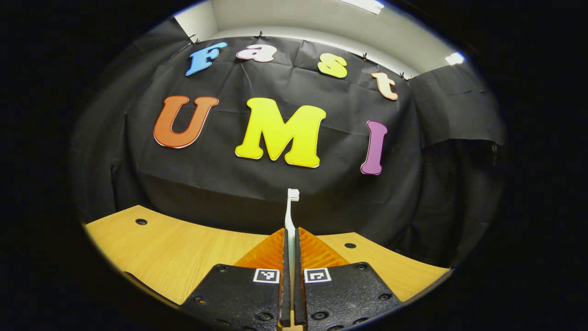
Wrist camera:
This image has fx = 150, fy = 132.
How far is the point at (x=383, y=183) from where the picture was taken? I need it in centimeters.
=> approximately 63.7 centimeters
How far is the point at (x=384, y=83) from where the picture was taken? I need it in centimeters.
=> approximately 67.7 centimeters
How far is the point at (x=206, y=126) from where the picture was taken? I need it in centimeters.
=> approximately 49.1 centimeters
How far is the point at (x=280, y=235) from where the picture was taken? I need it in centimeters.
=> approximately 12.6 centimeters
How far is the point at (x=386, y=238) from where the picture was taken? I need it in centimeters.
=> approximately 60.8 centimeters
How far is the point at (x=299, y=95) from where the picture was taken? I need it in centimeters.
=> approximately 60.1 centimeters
